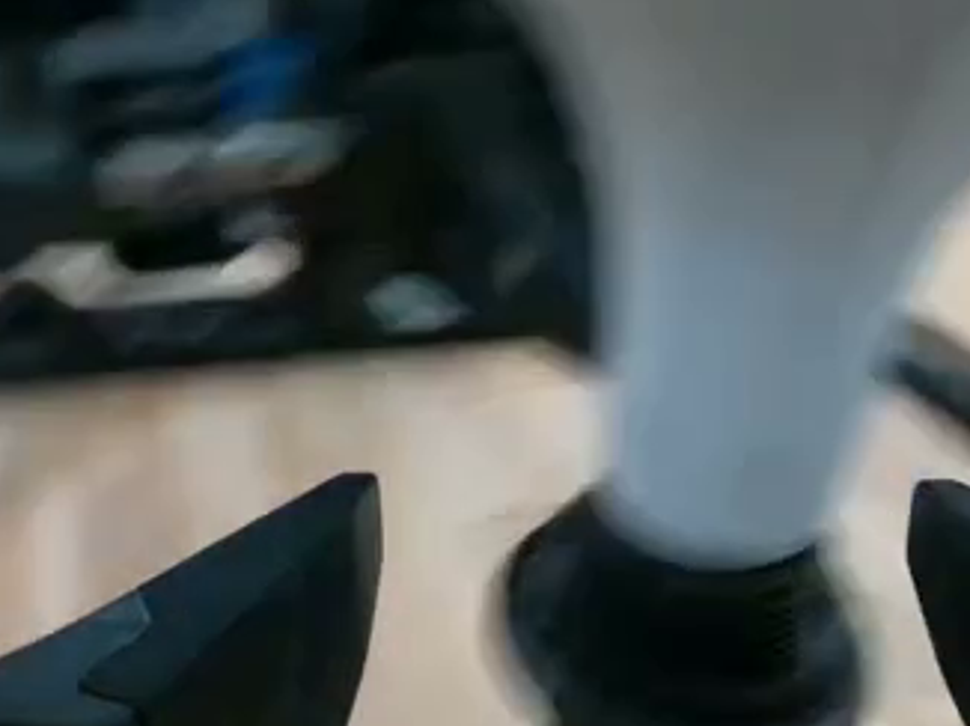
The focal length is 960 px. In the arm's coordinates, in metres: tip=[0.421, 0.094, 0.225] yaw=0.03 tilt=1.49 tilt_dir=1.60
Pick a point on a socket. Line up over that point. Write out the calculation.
Socket: at (691, 650)
Where the gripper would land: (651, 502)
Offset right in the picture ≈ 0.006 m
Offset up in the picture ≈ -0.007 m
Picture right, in the arm's axes = (cos(yaw), sin(yaw)) = (cos(0.03), sin(0.03)) = (1.000, 0.030)
Picture up, in the arm's axes = (-sin(yaw), cos(yaw)) = (-0.030, 1.000)
Move = offset right × picture right + offset up × picture up = 0.006 × (1.000, 0.030) + (-0.007) × (-0.030, 1.000) = (0.006, -0.007) m
Target = tip + move = (0.421, 0.094) + (0.006, -0.007) = (0.427, 0.087) m
Distance to move = √(0.006² + (-0.007)²) = 0.009 m
Lined up already (within 0.02 m)? 0.009 < 0.02, so yes
